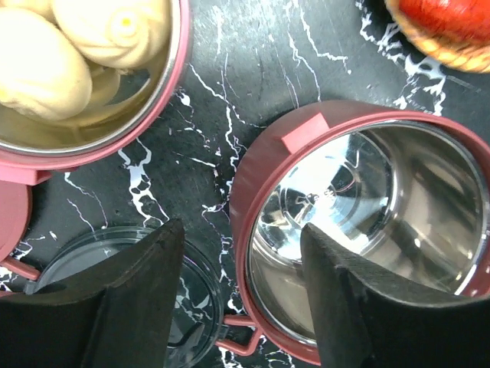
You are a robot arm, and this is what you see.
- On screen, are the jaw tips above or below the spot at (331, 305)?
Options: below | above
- above
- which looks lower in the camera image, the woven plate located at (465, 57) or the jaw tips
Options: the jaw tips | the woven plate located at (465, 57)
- the jaw tips
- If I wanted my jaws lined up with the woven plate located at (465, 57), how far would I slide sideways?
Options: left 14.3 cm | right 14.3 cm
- right 14.3 cm
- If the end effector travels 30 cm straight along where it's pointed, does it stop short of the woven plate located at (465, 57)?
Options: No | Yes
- No
